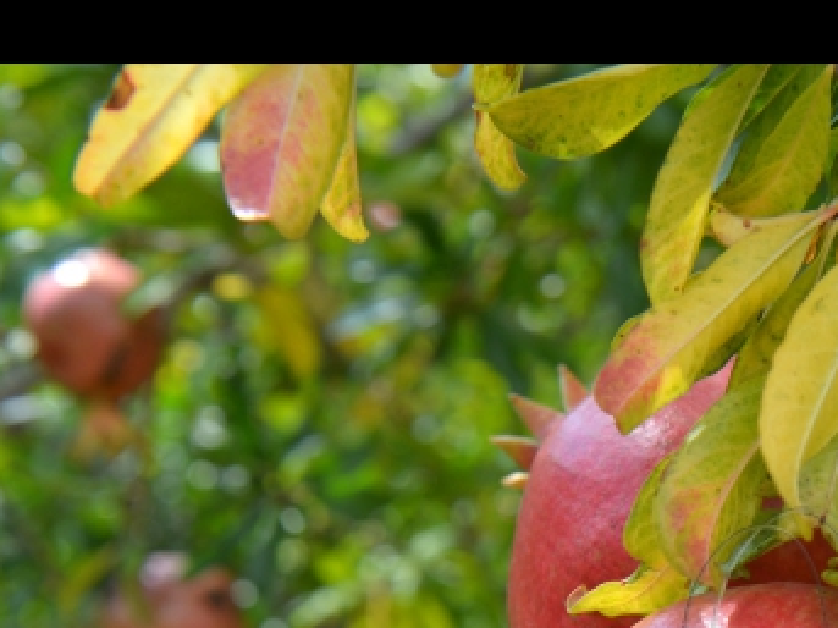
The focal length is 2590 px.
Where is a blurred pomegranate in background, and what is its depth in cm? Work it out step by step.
Pixel: (94, 333)
Edge pixels: (72, 257), (123, 433)
Apparent size = √((123 − 72)² + (433 − 257)²) = 183 px
Actual size ≈ 8.0 cm
Distance from the camera = focal length × actual size / apparent size = 2590 × 8.0 / 183 = 113.2 cm
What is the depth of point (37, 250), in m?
1.129
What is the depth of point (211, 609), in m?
1.292
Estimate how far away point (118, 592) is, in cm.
127.8
